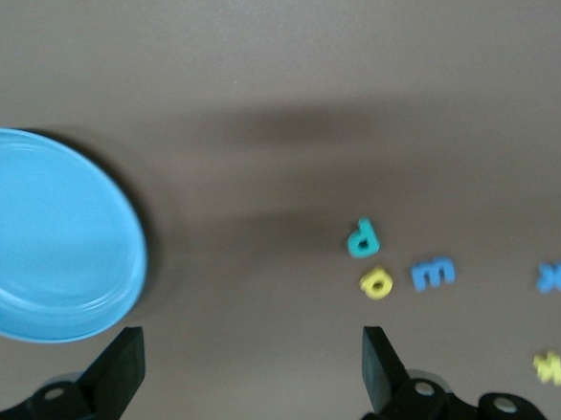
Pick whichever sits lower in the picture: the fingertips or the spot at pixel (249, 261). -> the fingertips
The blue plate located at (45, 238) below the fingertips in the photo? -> no
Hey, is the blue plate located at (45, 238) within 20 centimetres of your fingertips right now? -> no
